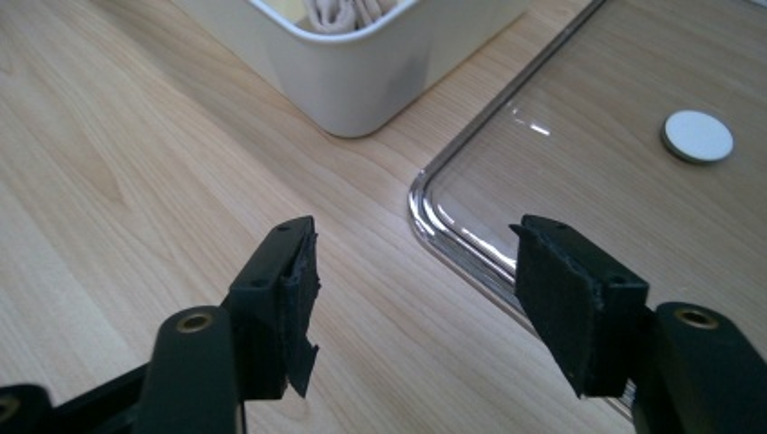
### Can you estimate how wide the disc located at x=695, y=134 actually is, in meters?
0.038 meters.

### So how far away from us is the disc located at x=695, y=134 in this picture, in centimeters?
22.1 centimeters.

